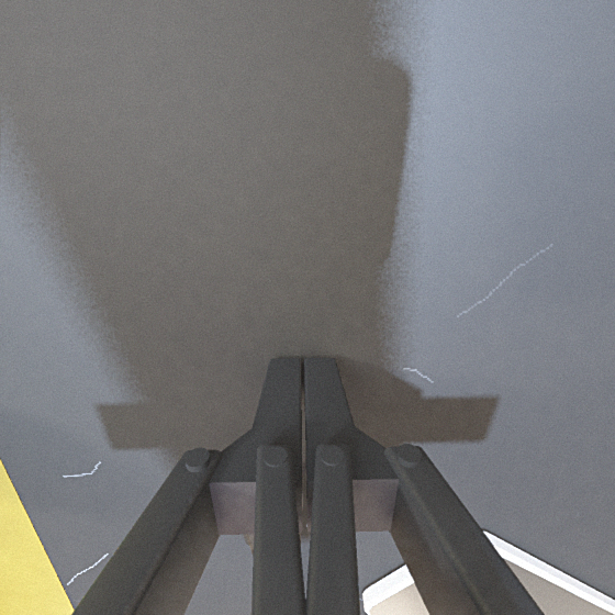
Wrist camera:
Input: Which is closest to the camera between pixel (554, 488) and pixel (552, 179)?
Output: Pixel (552, 179).
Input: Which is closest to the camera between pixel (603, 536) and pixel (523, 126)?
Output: Pixel (523, 126).
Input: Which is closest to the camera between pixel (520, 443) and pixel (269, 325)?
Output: Pixel (269, 325).
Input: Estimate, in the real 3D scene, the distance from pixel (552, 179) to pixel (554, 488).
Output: 5 inches.
